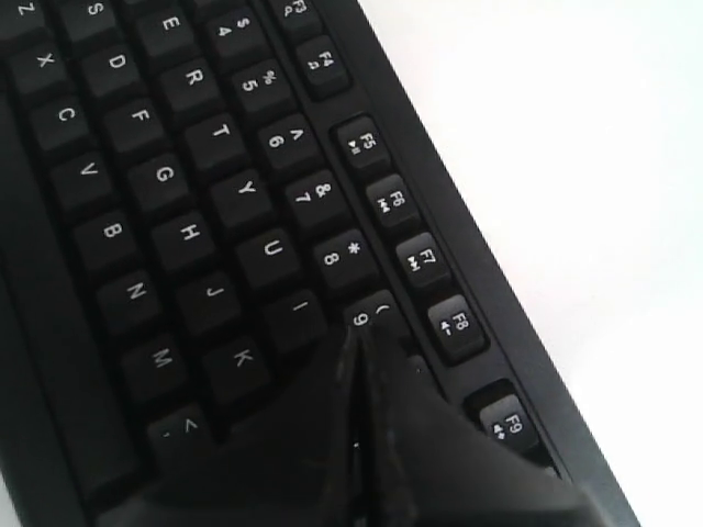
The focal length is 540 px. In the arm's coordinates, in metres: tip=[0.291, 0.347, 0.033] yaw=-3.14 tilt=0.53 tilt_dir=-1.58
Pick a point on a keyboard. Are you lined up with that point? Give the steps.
Keyboard: at (235, 208)
Going straight down, the gripper lands at: (354, 385)
Error right in the picture: about -0.034 m
Error up in the picture: about 0.047 m
Picture right, in the arm's axes = (cos(yaw), sin(yaw)) = (cos(-3.14), sin(-3.14)) = (-1.000, -0.002)
Picture up, in the arm's axes = (-sin(yaw), cos(yaw)) = (0.002, -1.000)
Move = error right * picture right + error up * picture up = -0.034 * (-1.000, -0.002) + 0.047 * (0.002, -1.000) = (0.034, -0.047) m
New position = tip + move = (0.291, 0.347) + (0.034, -0.047) = (0.325, 0.300) m
Length of the move = sqrt(0.034^2 + (-0.047)^2) = 0.058 m
Lined up (within 0.02 m)? 0.058 >= 0.02, so no
